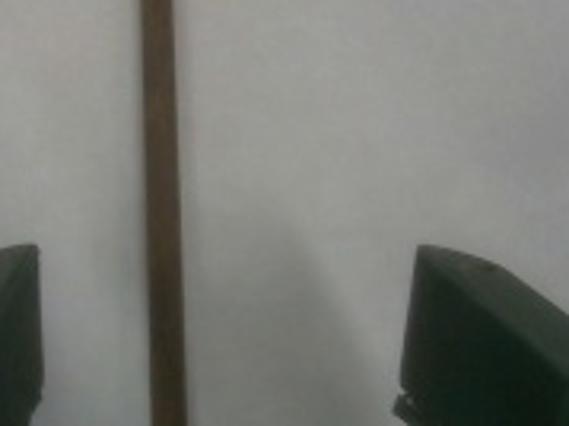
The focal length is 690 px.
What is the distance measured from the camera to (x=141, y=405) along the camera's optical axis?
5.13 inches

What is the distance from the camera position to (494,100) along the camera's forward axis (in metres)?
0.143

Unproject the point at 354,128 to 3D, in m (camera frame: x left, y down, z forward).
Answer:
(-0.013, -0.016, 0.139)

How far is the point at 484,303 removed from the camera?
0.085m

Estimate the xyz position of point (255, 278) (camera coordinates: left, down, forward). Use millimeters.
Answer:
(6, 13, 135)

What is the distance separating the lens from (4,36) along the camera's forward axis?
0.129 metres

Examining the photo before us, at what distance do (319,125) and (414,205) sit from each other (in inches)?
0.94

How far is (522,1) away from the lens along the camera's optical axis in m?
0.145

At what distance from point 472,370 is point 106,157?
78 millimetres

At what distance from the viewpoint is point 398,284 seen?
0.139m

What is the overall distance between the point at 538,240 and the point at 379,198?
0.104ft

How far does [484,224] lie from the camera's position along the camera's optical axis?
14.2 centimetres

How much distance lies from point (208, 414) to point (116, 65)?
70 mm

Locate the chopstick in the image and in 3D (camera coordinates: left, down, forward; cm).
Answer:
[163, 246], at (2.3, 0.6, 13.2)

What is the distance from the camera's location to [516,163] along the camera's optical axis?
0.471 ft
